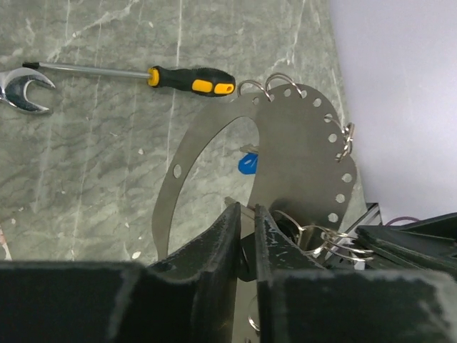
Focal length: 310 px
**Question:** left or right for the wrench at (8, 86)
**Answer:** left

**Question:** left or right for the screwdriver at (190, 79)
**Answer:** left

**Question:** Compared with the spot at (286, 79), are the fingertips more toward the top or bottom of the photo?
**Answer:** bottom

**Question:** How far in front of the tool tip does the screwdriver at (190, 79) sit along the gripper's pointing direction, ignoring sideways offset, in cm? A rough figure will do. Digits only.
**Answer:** 19

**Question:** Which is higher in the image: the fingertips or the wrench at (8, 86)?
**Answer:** the wrench at (8, 86)

